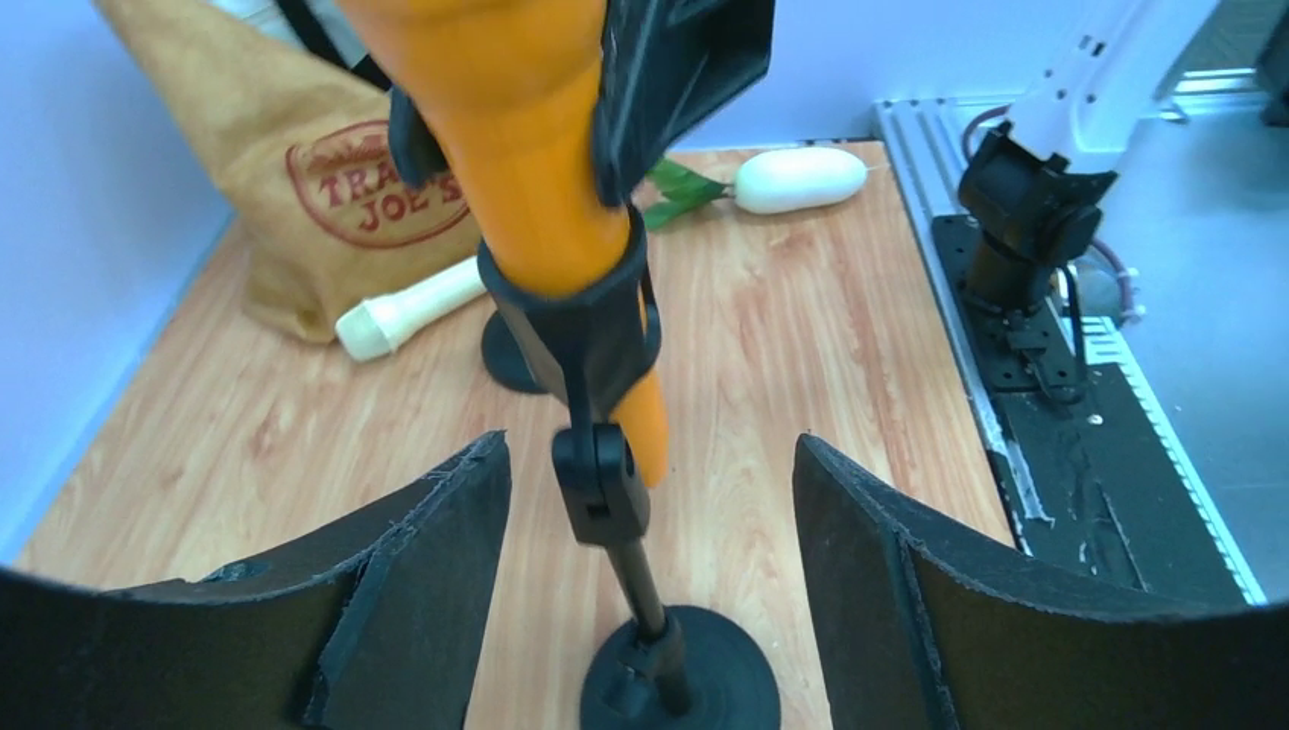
<question>Determine the physical width of the white radish at (794, 178).</question>
<answer>2.2 inches</answer>
<question>Guess how far the white radish at (794, 178) is from the lens.</question>
<answer>24.3 inches</answer>
<question>camera to the cream microphone distance pls</question>
<answer>21.1 inches</answer>
<question>Actual length of the white radish at (794, 178), please.</question>
<answer>5.1 inches</answer>
